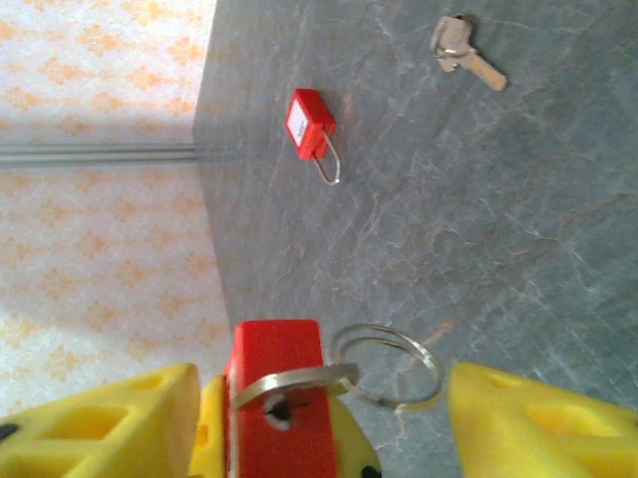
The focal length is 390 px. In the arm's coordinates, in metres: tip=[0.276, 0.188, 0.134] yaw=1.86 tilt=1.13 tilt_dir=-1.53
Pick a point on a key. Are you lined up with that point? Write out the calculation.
Key: pixel (294, 383)
Where the gripper would land if lowered straight down: (324, 382)
Gap right in the image ≈ 0.012 m (measured parallel to the ground, though from here the point appears left of the landing spot)
Gap up in the image ≈ 0.010 m
Image right, in the arm's axes = (cos(yaw), sin(yaw)) = (cos(1.86), sin(1.86)) = (-0.285, 0.958)
Image up, in the arm's axes = (-sin(yaw), cos(yaw)) = (-0.958, -0.285)
Move = gap right × image right + gap up × image up = 0.012 × (-0.285, 0.958) + 0.010 × (-0.958, -0.285) = (-0.013, 0.009) m
New position = tip + move = (0.276, 0.188) + (-0.013, 0.009) = (0.263, 0.197) m
Distance to move = √((-0.013)² + 0.009²) = 0.016 m
Lined up (within 0.02 m)? 0.016 < 0.02, so yes
